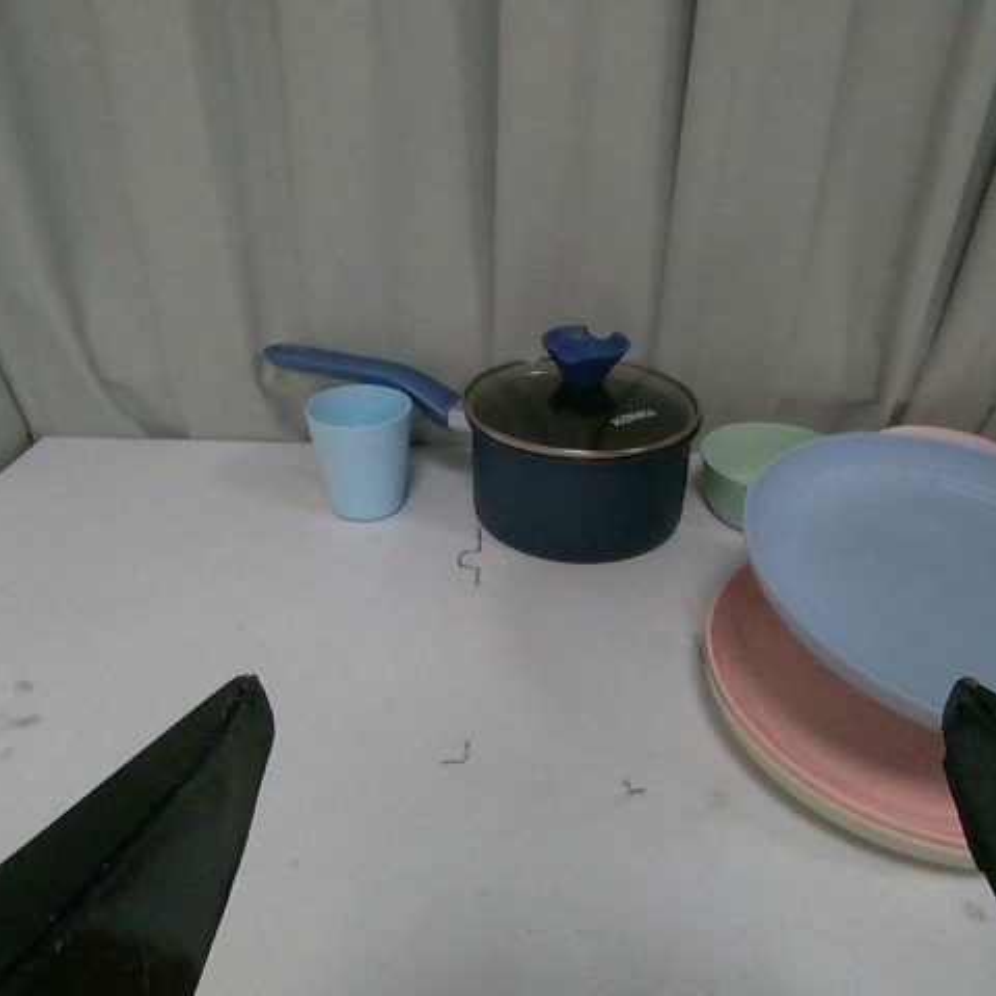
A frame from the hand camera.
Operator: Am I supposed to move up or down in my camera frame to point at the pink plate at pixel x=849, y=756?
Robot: down
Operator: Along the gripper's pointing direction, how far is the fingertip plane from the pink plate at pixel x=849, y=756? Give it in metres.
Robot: 0.225
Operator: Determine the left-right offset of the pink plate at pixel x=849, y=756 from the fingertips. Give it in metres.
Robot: right: 0.164
